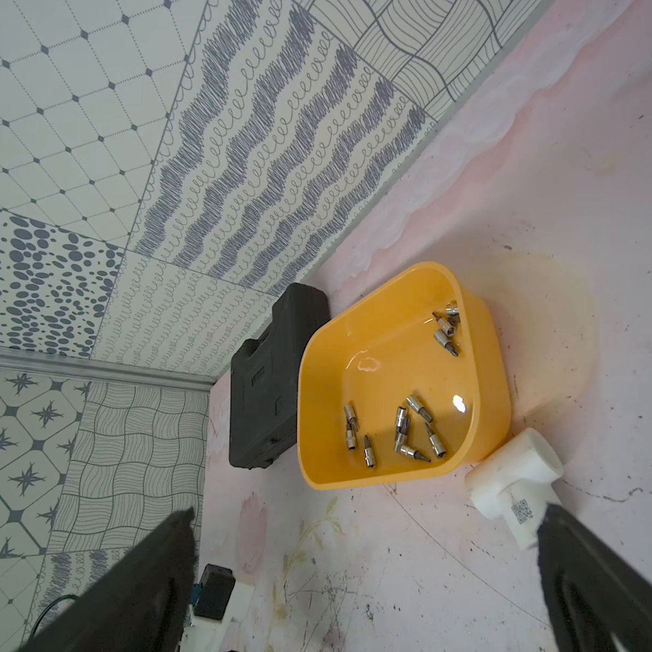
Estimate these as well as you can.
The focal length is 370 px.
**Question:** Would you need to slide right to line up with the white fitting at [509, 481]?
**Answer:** yes

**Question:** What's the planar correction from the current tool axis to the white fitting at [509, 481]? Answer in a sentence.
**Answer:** Move 0.099 metres right and 0.114 metres down.

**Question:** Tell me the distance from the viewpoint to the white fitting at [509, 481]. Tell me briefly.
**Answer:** Estimated at 0.247 metres.

